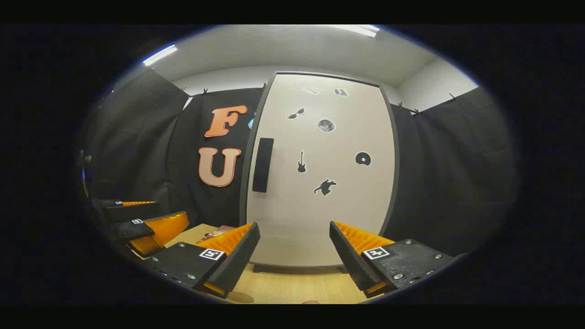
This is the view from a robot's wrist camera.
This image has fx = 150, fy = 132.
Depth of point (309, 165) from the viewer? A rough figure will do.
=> 34 cm or so.
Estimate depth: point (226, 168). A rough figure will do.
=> 86 cm or so.
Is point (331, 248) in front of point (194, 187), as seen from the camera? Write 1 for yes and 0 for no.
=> 1
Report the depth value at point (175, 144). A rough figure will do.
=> It's 81 cm away.
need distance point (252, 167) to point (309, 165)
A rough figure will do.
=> Just about 14 cm.
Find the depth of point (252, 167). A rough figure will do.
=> Maybe 34 cm.
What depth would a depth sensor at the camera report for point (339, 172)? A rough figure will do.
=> I'd say 34 cm.
